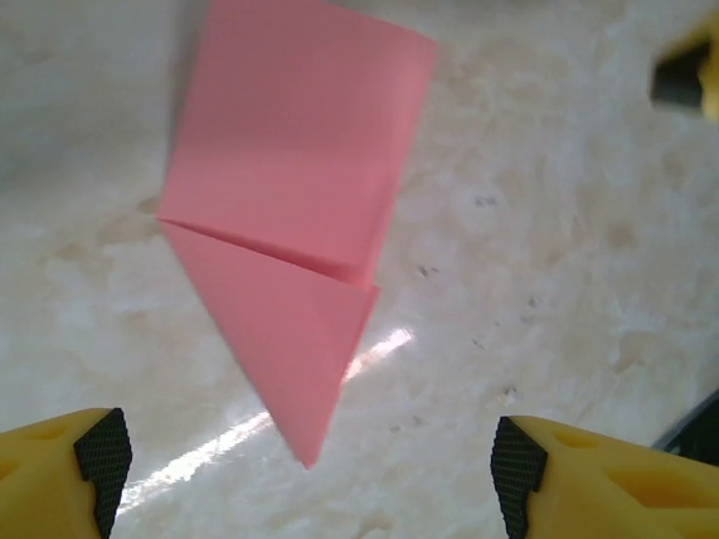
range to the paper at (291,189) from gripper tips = 131 millimeters
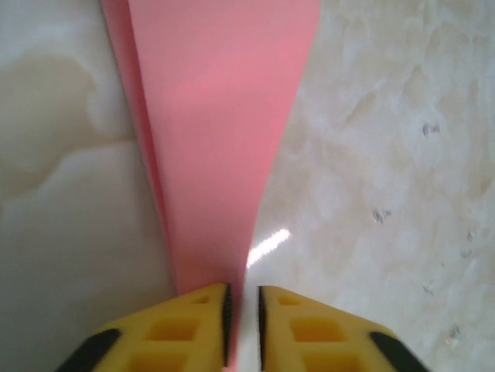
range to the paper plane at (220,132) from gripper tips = 52 millimeters
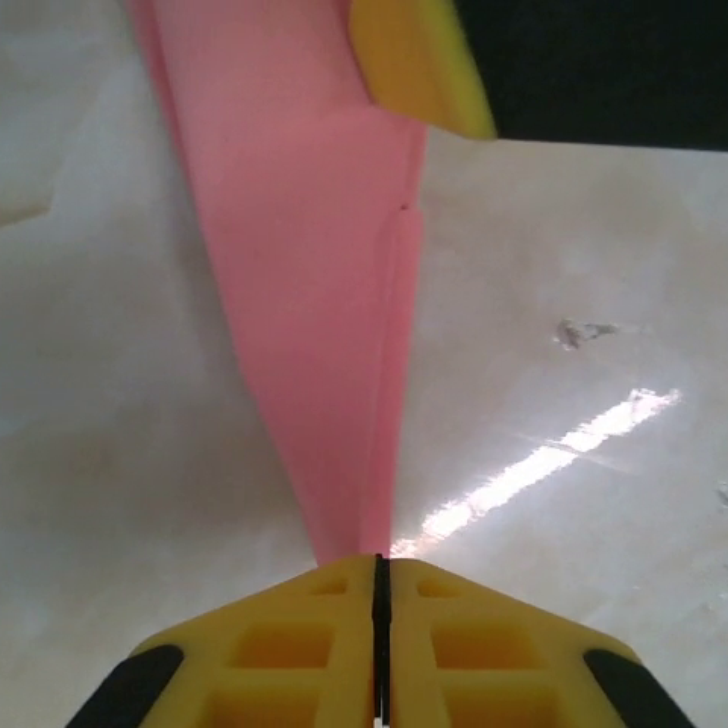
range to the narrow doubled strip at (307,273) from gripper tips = 58 millimeters
